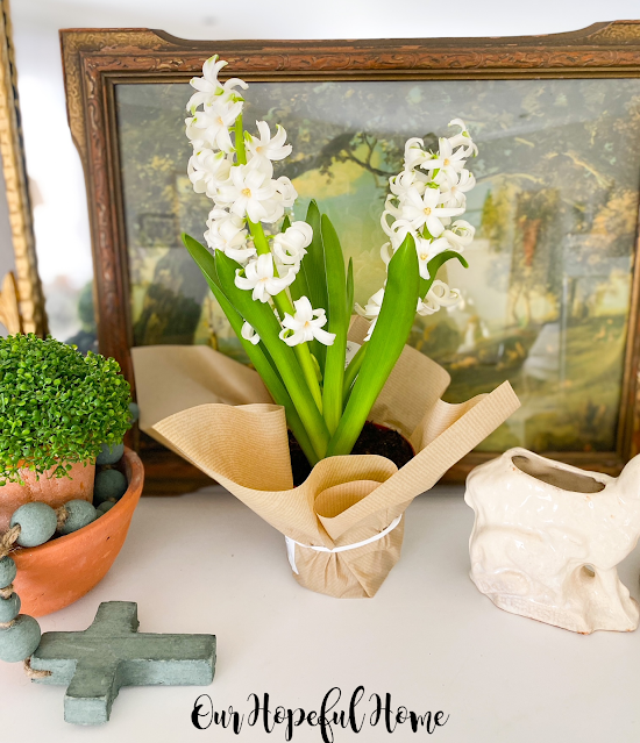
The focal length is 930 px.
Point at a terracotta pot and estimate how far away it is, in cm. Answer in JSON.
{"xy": [77, 554], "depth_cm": 52.9}
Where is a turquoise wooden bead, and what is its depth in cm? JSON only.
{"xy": [35, 523], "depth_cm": 50.7}
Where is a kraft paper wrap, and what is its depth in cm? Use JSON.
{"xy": [335, 485], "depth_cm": 53.4}
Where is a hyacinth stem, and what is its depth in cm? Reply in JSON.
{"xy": [283, 295], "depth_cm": 53.2}
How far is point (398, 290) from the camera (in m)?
0.516
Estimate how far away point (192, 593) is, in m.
0.571
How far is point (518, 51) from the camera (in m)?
0.613
